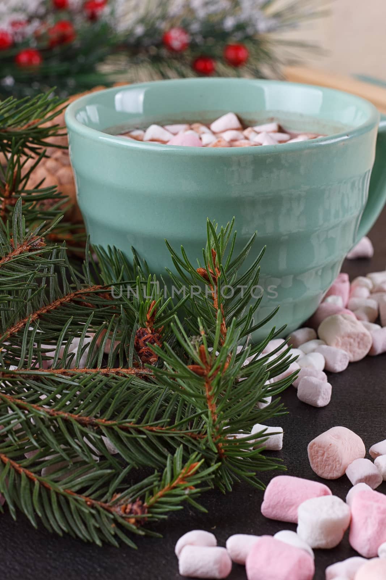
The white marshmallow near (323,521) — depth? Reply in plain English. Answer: It's roughly 27.7 cm from the lens.
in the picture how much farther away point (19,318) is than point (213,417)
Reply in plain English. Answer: Point (19,318) is farther by 4.5 cm.
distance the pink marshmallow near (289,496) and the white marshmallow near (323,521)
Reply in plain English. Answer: Roughly 1.7 cm.
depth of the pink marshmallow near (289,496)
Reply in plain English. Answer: Estimated at 29.1 cm.
